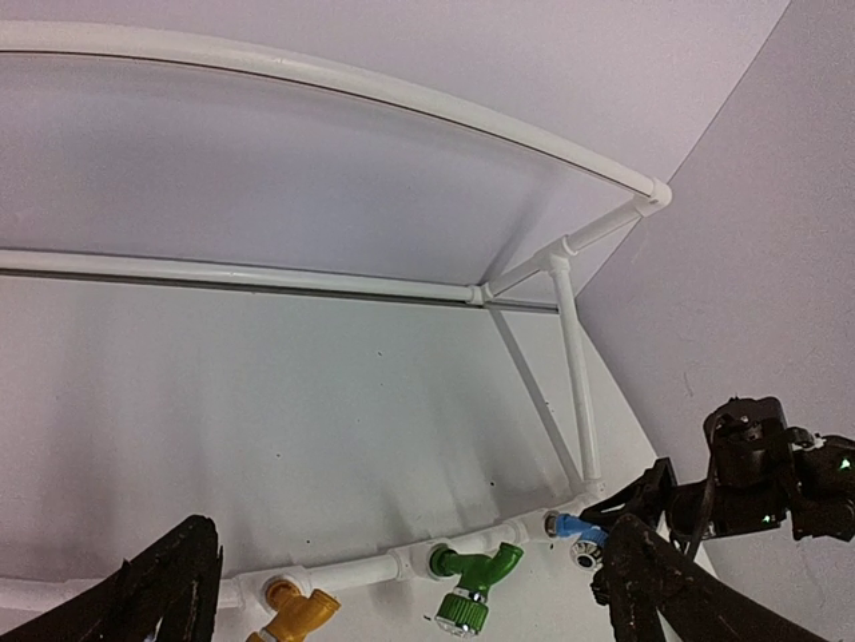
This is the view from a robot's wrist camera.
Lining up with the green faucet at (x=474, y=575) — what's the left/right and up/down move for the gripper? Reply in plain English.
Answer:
0.046 metres to the right and 0.238 metres down to line up with the green faucet at (x=474, y=575).
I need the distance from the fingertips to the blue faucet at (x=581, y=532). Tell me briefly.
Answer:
Around 0.392 metres, I'd say.
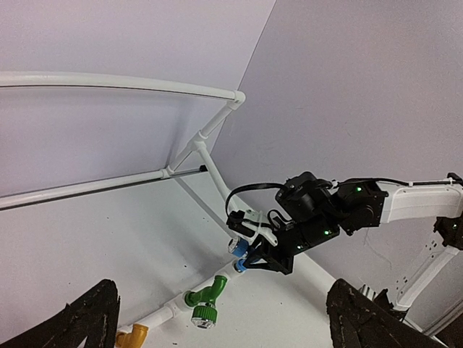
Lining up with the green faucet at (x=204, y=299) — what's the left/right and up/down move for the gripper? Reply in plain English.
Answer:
0.034 metres to the left and 0.246 metres down to line up with the green faucet at (x=204, y=299).
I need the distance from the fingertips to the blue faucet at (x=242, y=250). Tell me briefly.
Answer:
Around 0.387 metres, I'd say.
